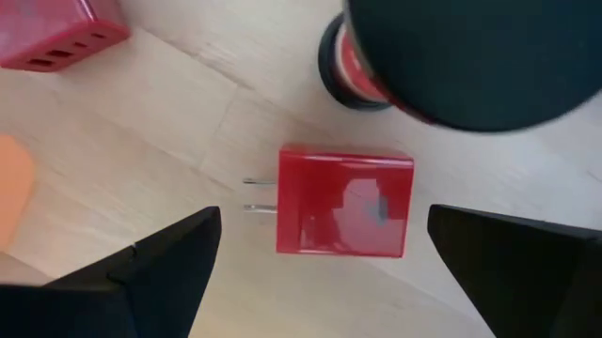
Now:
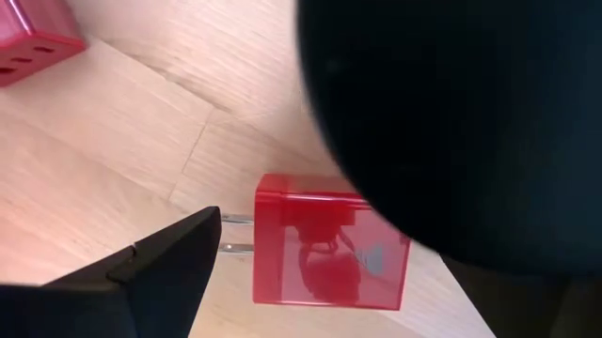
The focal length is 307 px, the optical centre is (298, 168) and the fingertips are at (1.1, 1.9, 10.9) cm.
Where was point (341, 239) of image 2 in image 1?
[350, 194]
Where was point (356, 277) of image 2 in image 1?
[363, 227]
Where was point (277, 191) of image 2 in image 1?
[297, 153]
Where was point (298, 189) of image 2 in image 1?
[315, 152]
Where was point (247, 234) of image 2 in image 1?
[271, 193]
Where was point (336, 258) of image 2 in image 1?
[345, 212]
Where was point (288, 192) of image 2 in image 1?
[307, 154]
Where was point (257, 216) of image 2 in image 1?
[281, 176]
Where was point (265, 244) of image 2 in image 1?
[287, 201]
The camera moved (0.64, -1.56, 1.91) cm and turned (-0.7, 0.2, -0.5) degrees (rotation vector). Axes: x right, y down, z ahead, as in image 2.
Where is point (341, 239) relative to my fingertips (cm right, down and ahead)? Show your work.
In image 1: (350, 194)
Lens distortion: small
Without the rotation = (350, 194) rotated by (0.7, -0.2, 0.5) degrees = (349, 191)
Disparity in y = 191 - 239 = -48 px
Pixels from centre = 191 - 168 = 23 px
Depth = (focal length * move down - pixels from centre * move ahead) / disparity = (307 * (-1.56) - 23 * 1.91) / (-48) = (-478.92 - 43.93) / (-48) = -522.85 / (-48) = 10.9 cm
Right of the camera = (x - centre x) * depth / focal length = (341 - 298) * 10.9 / 307 = 1.5 cm
Down from the camera = (y - centre y) * depth / focal length = (239 - 168) * 10.9 / 307 = 2.5 cm
Offset = (right, down, depth) - fingertips = (1.5, 2.5, 10.9) - (1.1, 1.9, 10.9) = (0.4, 0.6, 0.0) cm
If I closed now, would that point be between the fingertips? yes
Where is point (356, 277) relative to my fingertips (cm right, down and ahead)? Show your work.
In image 1: (363, 227)
Lens distortion: small
Without the rotation = (363, 227) rotated by (0.7, -0.2, 0.5) degrees = (361, 224)
Disparity in y = 224 - 277 = -53 px
Pixels from centre = 224 - 168 = 56 px
Depth = (focal length * move down - pixels from centre * move ahead) / disparity = (307 * (-1.56) - 56 * 1.91) / (-53) = (-478.92 - 106.96) / (-53) = -585.88 / (-53) = 11.1 cm
Right of the camera = (x - centre x) * depth / focal length = (356 - 298) * 11.1 / 307 = 2.1 cm
Down from the camera = (y - centre y) * depth / focal length = (277 - 168) * 11.1 / 307 = 3.9 cm
Offset = (right, down, depth) - fingertips = (2.1, 3.9, 11.1) - (1.1, 1.9, 10.9) = (1.0, 2.0, 0.2) cm
If I closed now, would that point be between the fingertips? no
